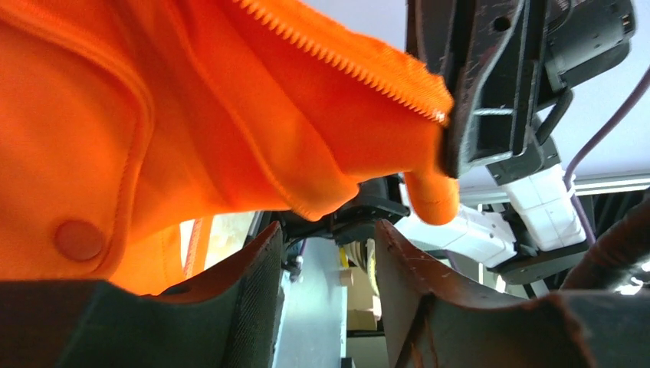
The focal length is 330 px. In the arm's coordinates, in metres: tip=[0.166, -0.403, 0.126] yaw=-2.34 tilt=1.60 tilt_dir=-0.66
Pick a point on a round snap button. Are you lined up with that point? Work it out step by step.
Round snap button: pixel (80, 239)
Spot straight below the gripper: (127, 255)
Offset right in the image ≈ -0.037 m
Offset up in the image ≈ -0.021 m (measured parallel to the ground, though from here the point appears above the landing spot)
Image right, in the arm's axes = (cos(yaw), sin(yaw)) = (cos(-2.34), sin(-2.34)) = (-0.696, -0.718)
Image up, in the arm's axes = (-sin(yaw), cos(yaw)) = (0.718, -0.696)
Move = offset right × image right + offset up × image up = -0.037 × (-0.696, -0.718) + (-0.021) × (0.718, -0.696) = (0.011, 0.041) m
Target = tip + move = (0.166, -0.403) + (0.011, 0.041) = (0.177, -0.362) m
Distance to move = √(0.011² + 0.041²) = 0.042 m
Lined up (within 0.02 m)? 0.042 ≥ 0.02, so no
